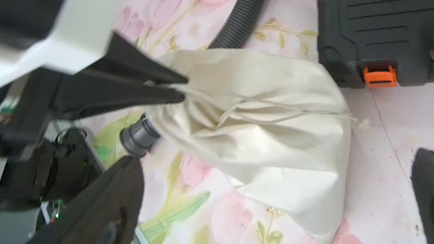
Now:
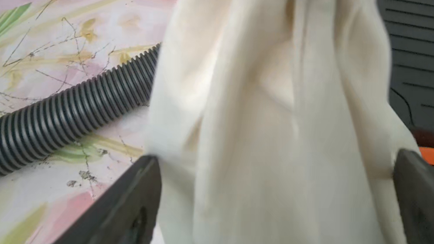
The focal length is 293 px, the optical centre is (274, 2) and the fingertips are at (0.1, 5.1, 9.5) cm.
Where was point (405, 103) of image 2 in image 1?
[354, 45]
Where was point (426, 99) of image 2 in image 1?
[371, 39]
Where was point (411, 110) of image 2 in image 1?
[358, 50]
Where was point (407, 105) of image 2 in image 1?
[355, 47]
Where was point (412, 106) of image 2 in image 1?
[359, 47]
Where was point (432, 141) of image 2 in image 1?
[382, 66]
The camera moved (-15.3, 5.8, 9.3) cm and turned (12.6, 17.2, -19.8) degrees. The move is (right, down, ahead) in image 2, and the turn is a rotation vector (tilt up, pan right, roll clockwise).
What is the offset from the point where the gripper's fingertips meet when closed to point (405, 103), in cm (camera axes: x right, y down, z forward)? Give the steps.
Match in image 1: (354, 45)
Lens distortion: small
Corrected for the turn = (354, 45) rotated by (-12.6, -17.2, 19.8) degrees = (236, 122)
Parallax in x = 236 − 405 = -169 px
Pixels from centre = 236 − 274 = -38 px
Depth = (focal length × move right − pixels from centre × move ahead) ÷ parallax = (293 × (-15.3) − (-38) × 9.3) ÷ (-169) = (-4482.9 − (-353.4)) ÷ (-169) = -4129.5 ÷ (-169) = 24.4 cm
Right of the camera ≈ 10.9 cm
Down from the camera ≈ 7.8 cm
Offset = (right, down, depth) − fingertips = (10.9, 7.8, 24.4) − (0.1, 5.1, 9.5) = (10.8, 2.7, 14.9) cm
Is that point where the fingertips would close? no
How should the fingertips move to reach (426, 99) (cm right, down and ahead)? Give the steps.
Match in image 1: (371, 39)
Lens distortion: small
Corrected for the turn = (371, 39) rotated by (-12.6, -17.2, 19.8) degrees = (255, 120)
Parallax in x = 255 − 426 = -171 px
Pixels from centre = 255 − 274 = -19 px
Depth = (focal length × move right − pixels from centre × move ahead) ÷ parallax = (293 × (-15.3) − (-19) × 9.3) ÷ (-171) = (-4482.9 − (-176.7)) ÷ (-171) = -4306.2 ÷ (-171) = 25.2 cm
Right of the camera ≈ 13.1 cm
Down from the camera ≈ 7.8 cm
Offset = (right, down, depth) − fingertips = (13.1, 7.8, 25.2) − (0.1, 5.1, 9.5) = (13.0, 2.7, 15.7) cm
Is that point where the fingertips would close? no
